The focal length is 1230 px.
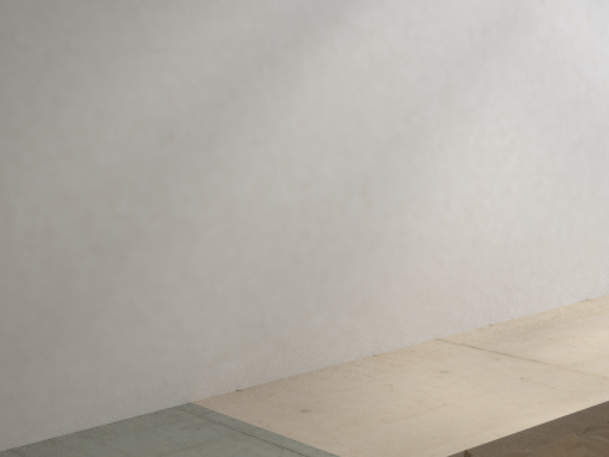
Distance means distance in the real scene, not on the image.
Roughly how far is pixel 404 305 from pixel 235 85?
1.19 meters

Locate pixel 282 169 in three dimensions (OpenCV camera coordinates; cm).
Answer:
(-8, -22, 470)

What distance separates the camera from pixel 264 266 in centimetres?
469

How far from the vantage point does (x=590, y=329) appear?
5.15 m

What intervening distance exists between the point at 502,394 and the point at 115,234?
4.71ft

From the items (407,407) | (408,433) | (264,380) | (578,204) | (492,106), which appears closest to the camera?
(408,433)

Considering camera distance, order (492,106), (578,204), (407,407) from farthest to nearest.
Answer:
(578,204), (492,106), (407,407)

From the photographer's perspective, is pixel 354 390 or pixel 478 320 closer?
pixel 354 390

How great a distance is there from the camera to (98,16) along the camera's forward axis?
423cm

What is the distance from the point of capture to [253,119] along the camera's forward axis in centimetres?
461

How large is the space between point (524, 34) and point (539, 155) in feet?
1.81

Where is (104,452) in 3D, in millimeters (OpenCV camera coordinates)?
(-616, 690, 4085)

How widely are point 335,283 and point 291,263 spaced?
227 mm

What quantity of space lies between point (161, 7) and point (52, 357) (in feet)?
4.03

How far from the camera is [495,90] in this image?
5.29m

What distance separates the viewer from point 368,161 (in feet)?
16.2

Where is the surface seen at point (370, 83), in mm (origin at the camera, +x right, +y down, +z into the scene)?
(261, -576, 4900)

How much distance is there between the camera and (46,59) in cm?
415

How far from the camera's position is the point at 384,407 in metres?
4.29

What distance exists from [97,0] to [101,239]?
0.81 m

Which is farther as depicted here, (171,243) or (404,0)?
(404,0)

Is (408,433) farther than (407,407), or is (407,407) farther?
(407,407)

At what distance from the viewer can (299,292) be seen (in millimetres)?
4791
